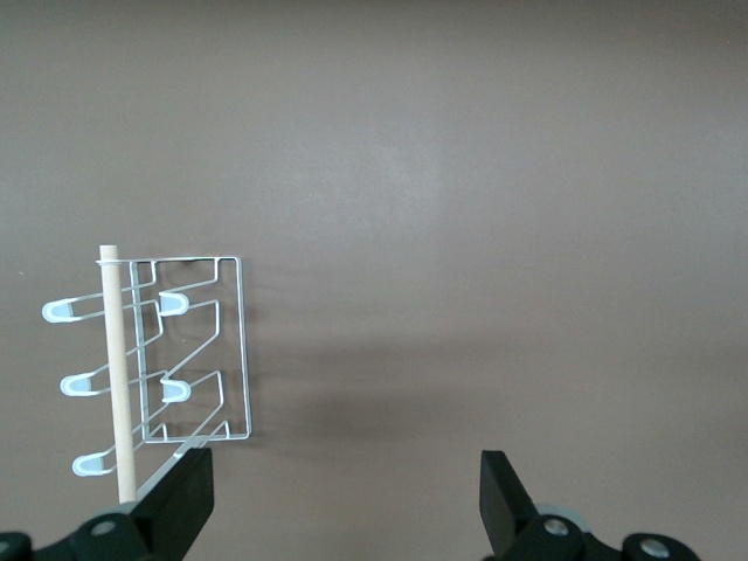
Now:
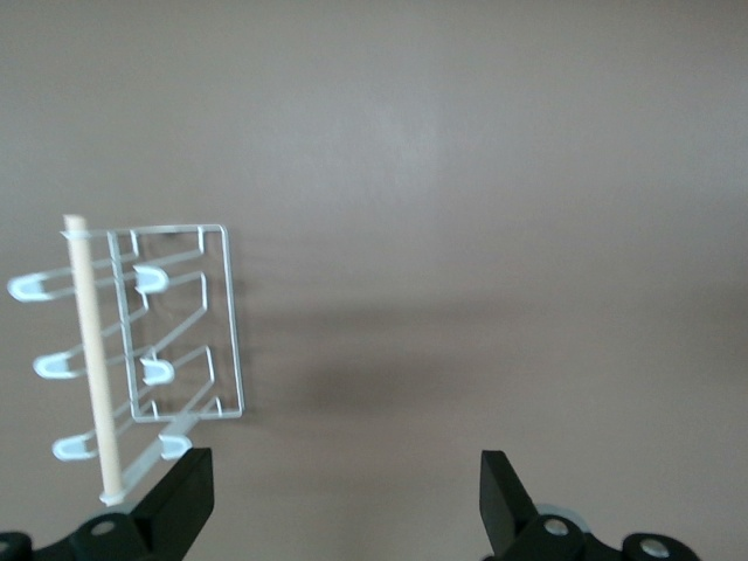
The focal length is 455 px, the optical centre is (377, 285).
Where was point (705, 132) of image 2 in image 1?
[685, 174]
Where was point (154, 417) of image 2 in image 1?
[164, 440]
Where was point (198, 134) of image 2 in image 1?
[217, 172]
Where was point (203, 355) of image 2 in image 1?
[214, 380]
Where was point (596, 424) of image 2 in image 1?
[593, 451]
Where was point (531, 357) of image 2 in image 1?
[528, 384]
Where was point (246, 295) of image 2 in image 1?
[256, 322]
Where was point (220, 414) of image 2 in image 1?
[228, 437]
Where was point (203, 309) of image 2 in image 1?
[216, 334]
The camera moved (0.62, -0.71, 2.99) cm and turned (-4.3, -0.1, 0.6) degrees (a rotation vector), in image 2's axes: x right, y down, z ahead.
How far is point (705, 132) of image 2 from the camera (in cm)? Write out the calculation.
Match in image 1: (685, 174)
Lens distortion: small
With the camera's turn undone = (685, 174) rotated by (4.3, 0.1, -0.6) degrees = (692, 134)
Shift in x = 692 - 705 = -13 px
Pixels from centre = 692 - 377 = 315 px
Depth = (focal length · move right - pixels from centre · move ahead) / shift = (455 · 0.62 - 315 · 2.99) / (-13) = (282.1 - 941.85) / (-13) = -659.75 / (-13) = 50.8 cm
